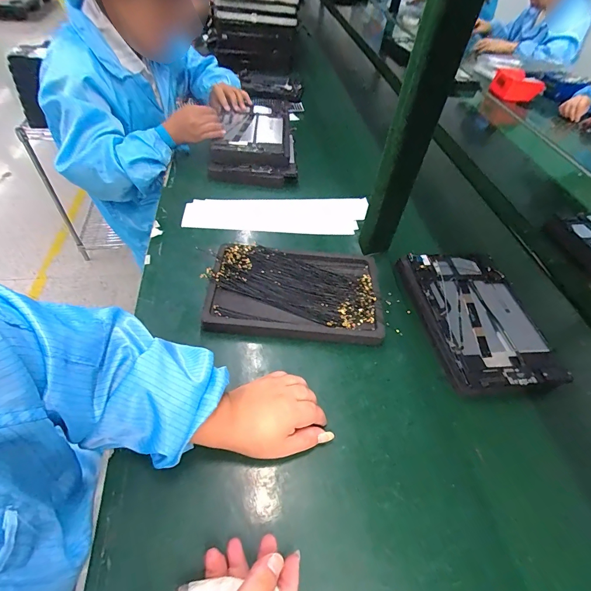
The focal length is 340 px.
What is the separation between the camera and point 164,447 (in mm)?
311

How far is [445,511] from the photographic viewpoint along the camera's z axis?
1.139 ft

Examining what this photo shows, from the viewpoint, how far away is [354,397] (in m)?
0.419

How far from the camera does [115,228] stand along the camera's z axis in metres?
0.941

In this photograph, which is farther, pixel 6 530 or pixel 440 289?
pixel 440 289

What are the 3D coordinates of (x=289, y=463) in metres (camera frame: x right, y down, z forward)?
(-0.007, 0.178, 0.364)

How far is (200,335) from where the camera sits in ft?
1.483

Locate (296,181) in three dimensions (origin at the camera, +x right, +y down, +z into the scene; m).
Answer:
(0.003, -0.229, 0.692)

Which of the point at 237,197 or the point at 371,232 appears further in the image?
the point at 237,197

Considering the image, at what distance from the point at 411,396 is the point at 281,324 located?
188 millimetres

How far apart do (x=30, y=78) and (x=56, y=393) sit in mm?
1054

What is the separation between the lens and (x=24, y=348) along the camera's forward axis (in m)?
0.233

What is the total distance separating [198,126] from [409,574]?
741 millimetres

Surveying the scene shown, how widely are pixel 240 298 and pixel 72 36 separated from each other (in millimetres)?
613

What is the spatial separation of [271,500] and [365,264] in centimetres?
35.3

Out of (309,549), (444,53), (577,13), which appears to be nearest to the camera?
(309,549)

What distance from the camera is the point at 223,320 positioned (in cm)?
45.8

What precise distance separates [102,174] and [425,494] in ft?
2.450

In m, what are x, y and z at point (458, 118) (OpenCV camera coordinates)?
(0.848, -0.918, 1.783)

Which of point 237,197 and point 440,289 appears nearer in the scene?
point 440,289

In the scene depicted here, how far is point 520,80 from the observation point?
1.091 meters

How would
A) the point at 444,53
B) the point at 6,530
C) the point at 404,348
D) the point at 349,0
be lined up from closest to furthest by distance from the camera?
the point at 6,530 → the point at 444,53 → the point at 404,348 → the point at 349,0

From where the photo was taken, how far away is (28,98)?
100.2cm
